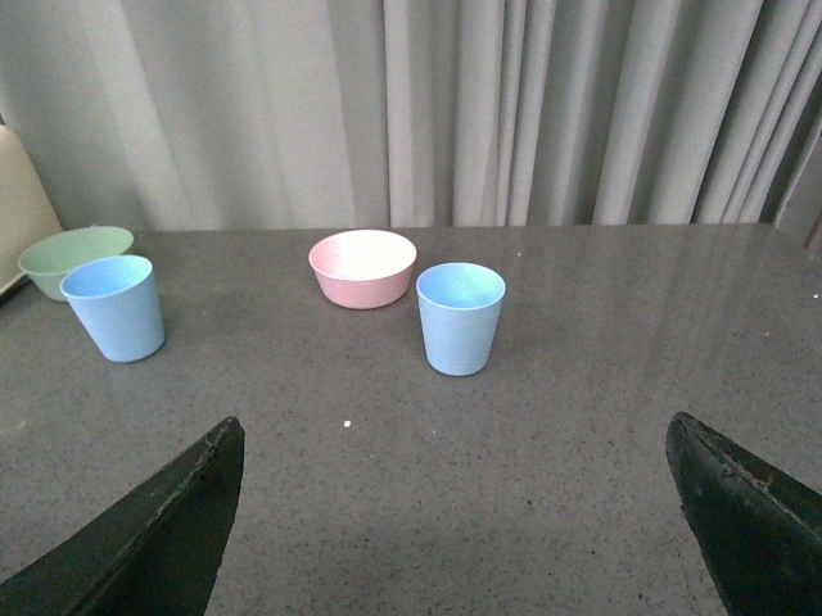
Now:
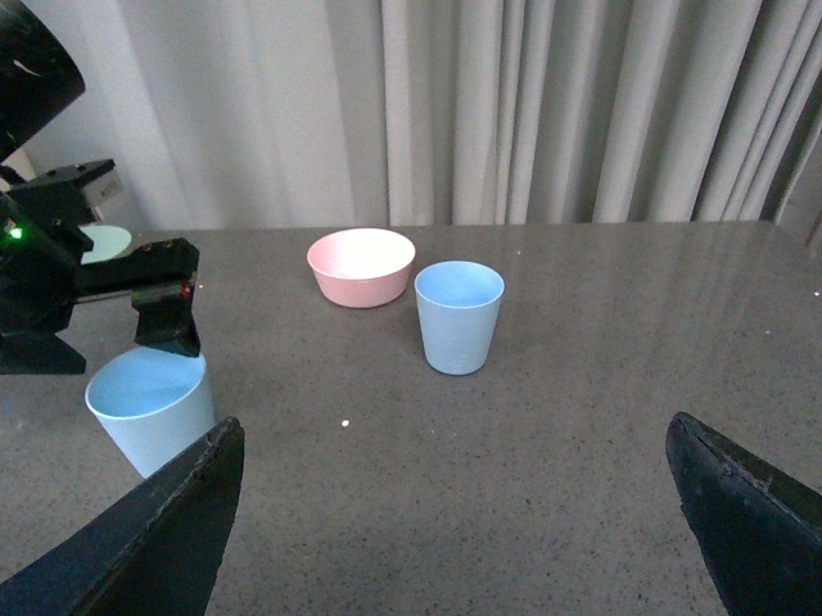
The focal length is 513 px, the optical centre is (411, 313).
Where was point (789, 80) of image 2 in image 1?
[788, 83]
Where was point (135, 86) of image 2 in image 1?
[137, 88]
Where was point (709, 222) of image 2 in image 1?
[709, 225]
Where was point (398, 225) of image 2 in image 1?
[399, 226]
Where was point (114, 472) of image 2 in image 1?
[117, 472]
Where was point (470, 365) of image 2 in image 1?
[471, 366]
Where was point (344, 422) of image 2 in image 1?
[346, 423]
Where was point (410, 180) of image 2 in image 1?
[411, 181]
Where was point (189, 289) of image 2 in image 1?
moved
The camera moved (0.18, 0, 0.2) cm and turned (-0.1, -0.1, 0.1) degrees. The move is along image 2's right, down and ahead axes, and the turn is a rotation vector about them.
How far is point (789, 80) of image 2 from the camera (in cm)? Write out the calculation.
In image 1: (788, 83)
Lens distortion: small
With the camera's turn undone = (788, 83) rotated by (0.1, 0.1, -0.1) degrees = (789, 81)
Parallax in y = 81 - 80 = 1 px, too small to triangulate
Depth by eye ≈ 60.5 cm
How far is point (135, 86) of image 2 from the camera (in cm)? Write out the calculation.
In image 1: (137, 88)
Lens distortion: small
With the camera's turn undone = (137, 88) rotated by (0.1, 0.1, -0.1) degrees = (138, 88)
Parallax in x = 138 - 135 = 3 px, too small to triangulate
Depth by eye ≈ 63.1 cm
